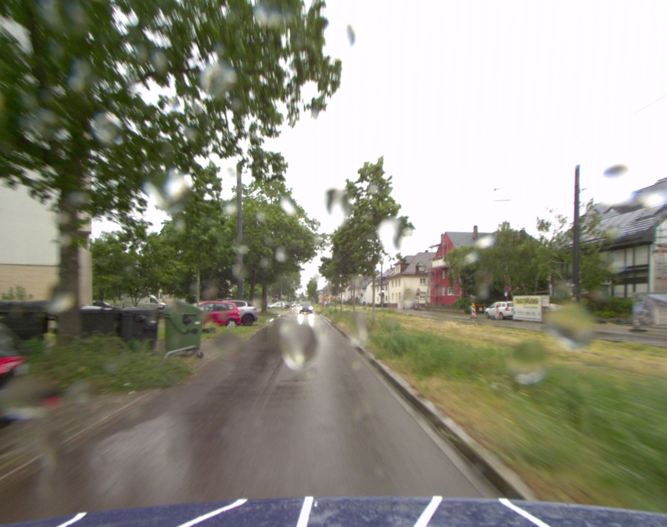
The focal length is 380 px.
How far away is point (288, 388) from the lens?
6.95m

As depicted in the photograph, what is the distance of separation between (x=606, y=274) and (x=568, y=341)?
57.3ft

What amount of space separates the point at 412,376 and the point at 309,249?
24.8 metres

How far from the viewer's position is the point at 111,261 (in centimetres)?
2464

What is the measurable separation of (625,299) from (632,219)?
7312mm

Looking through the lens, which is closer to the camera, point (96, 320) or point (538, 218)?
point (96, 320)

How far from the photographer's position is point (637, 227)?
30375 mm

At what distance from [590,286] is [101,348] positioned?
35665 mm

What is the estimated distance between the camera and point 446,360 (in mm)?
7880

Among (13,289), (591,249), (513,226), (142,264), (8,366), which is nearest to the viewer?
(8,366)

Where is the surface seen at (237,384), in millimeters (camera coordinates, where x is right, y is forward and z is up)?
(-1977, 7407, -2464)

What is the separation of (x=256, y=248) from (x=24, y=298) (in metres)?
14.2

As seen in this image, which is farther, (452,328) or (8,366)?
(452,328)

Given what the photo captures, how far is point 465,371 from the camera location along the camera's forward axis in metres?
7.18

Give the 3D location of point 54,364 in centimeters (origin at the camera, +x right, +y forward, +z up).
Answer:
(-494, 623, -177)

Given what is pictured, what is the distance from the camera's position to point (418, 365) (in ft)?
24.2

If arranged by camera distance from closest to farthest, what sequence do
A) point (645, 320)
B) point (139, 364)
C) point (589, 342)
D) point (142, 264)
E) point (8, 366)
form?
point (8, 366) → point (139, 364) → point (589, 342) → point (645, 320) → point (142, 264)

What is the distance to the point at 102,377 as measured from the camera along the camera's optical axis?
611 cm

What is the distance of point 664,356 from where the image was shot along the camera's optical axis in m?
11.1

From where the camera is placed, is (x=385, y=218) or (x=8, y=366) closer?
(x=8, y=366)

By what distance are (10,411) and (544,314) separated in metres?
31.0

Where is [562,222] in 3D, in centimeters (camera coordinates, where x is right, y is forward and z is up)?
(1761, 3123, 300)

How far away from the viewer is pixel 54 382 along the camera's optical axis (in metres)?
5.39
